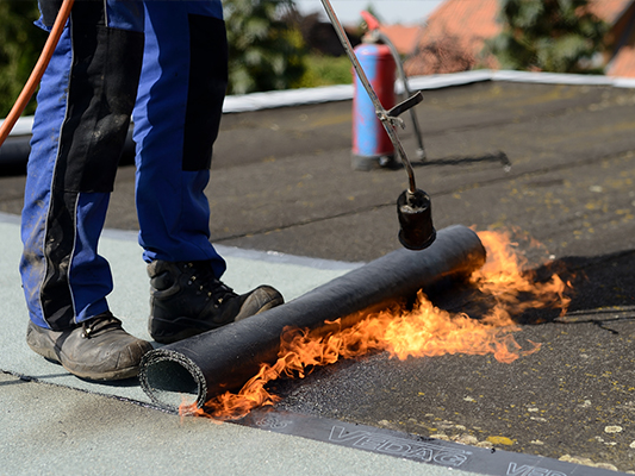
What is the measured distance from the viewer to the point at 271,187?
5633 mm

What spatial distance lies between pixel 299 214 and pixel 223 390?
2.71 m

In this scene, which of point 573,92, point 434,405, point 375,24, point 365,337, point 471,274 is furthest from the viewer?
point 573,92

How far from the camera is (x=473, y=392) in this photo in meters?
2.22

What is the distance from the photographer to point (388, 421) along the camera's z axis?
204cm

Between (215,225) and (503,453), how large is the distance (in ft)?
9.68

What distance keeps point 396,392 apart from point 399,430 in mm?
242

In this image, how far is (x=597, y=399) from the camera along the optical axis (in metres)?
2.16

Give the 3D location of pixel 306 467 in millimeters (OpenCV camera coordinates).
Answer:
(-25, 531, 1790)

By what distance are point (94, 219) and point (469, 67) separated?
1734 centimetres

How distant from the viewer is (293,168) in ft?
20.9

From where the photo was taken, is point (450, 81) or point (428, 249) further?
point (450, 81)

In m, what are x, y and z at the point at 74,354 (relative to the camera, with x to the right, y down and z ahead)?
(-0.72, 0.34, 2.28)

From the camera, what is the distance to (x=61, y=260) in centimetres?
227

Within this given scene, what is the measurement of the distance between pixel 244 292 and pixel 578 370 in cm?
137

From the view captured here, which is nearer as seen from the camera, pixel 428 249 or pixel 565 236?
pixel 428 249

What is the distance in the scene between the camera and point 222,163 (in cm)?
653

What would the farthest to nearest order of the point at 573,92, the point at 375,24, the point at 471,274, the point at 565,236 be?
the point at 573,92 > the point at 375,24 > the point at 565,236 > the point at 471,274

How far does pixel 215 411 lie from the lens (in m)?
2.09

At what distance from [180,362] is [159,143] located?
804 mm

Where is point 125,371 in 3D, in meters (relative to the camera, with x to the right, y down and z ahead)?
(-0.55, 0.39, 2.23)

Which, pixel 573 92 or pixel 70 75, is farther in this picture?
pixel 573 92

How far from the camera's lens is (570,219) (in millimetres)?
4486
